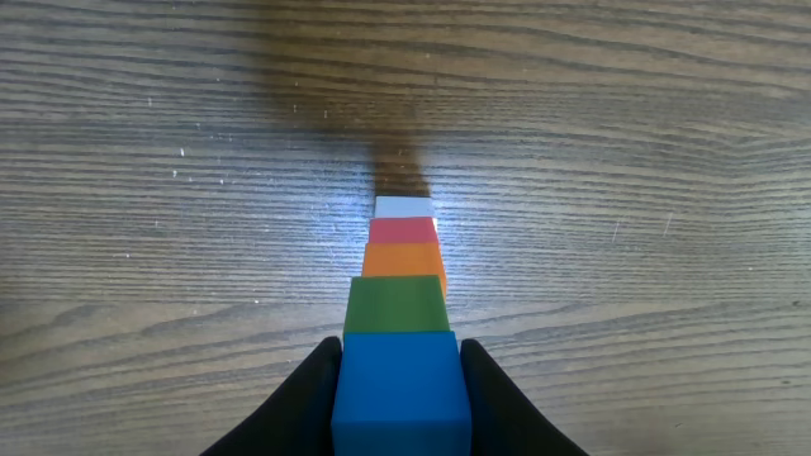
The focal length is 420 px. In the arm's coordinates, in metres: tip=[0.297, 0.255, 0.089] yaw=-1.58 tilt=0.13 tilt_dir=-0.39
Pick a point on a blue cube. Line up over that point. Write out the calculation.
Blue cube: pixel (402, 395)
Spot straight below the gripper: (404, 359)
Gap right in the picture ≈ -0.001 m
Gap up in the picture ≈ 0.008 m (measured in the arm's xy plane; from this camera angle, the point appears below the landing spot)
Picture right, in the arm's axes = (cos(yaw), sin(yaw)) = (cos(-1.58), sin(-1.58)) = (-0.009, -1.000)
Picture up, in the arm's axes = (-sin(yaw), cos(yaw)) = (1.000, -0.009)
Move = gap right · picture right + gap up · picture up = -0.001 · (-0.009, -1.000) + 0.008 · (1.000, -0.009) = (0.008, 0.001) m
New position = tip + move = (0.297, 0.255) + (0.008, 0.001) = (0.305, 0.256) m
Length of the move = √(0.008² + 0.001²) = 0.008 m
Lined up before moving (within 0.02 m)? 0.008 < 0.02, so yes
